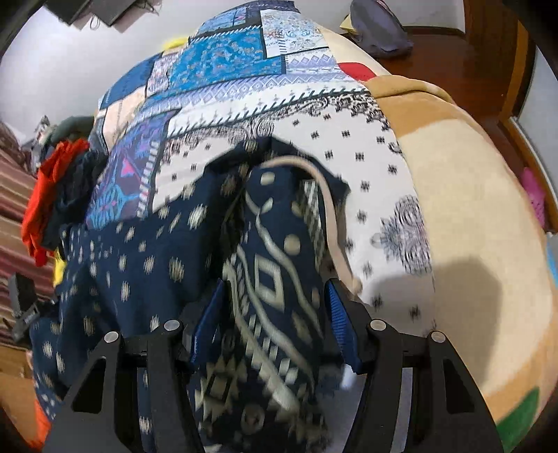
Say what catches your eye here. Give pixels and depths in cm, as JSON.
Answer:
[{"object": "patchwork bedspread", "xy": [244, 70], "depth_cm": 27.7}]

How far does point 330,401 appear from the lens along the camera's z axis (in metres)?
0.084

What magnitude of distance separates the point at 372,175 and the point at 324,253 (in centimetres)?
6.2

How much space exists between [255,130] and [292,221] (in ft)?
0.402

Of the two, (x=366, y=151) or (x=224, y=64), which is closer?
(x=366, y=151)

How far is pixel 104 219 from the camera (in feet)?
0.702

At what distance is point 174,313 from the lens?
4.13 inches

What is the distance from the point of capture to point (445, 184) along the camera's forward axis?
0.101 meters

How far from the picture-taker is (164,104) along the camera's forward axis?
0.833 ft

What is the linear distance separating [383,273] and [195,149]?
7.82 inches

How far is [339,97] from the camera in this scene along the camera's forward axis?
0.527 ft

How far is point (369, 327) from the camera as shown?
0.071m

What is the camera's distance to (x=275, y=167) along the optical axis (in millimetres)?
119

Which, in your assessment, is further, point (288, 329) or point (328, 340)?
point (328, 340)

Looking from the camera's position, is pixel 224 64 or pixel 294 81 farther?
pixel 224 64

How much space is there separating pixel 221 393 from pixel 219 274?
0.066m

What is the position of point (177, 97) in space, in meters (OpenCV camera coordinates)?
(-0.144, -0.203, 0.256)

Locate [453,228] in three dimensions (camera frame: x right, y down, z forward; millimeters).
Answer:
(105, -1, 92)
